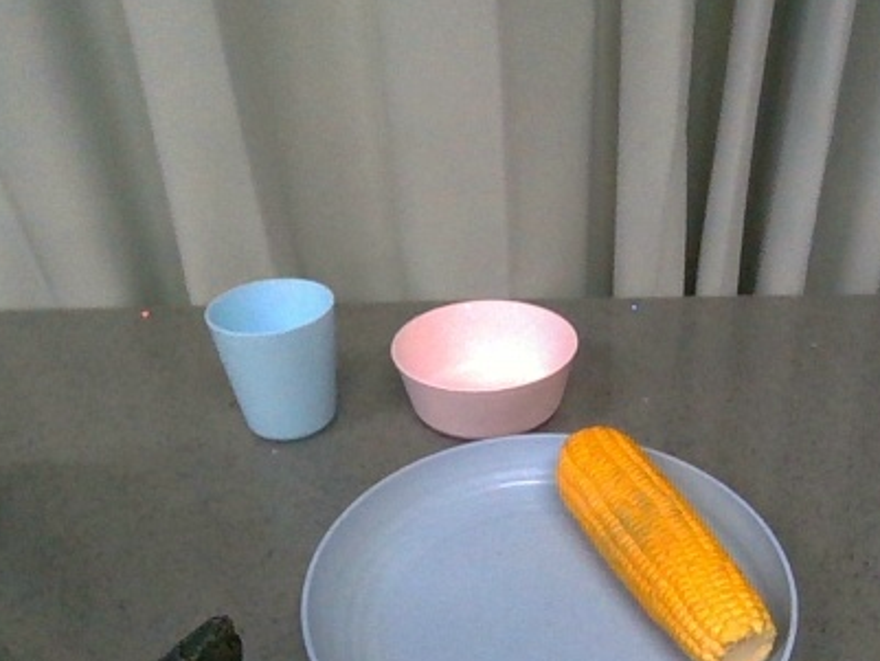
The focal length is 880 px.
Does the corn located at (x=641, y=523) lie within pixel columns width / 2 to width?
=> yes
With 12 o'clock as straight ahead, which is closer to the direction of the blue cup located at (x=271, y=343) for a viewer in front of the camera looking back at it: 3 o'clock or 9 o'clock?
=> 3 o'clock
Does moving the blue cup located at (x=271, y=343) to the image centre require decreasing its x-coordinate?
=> no
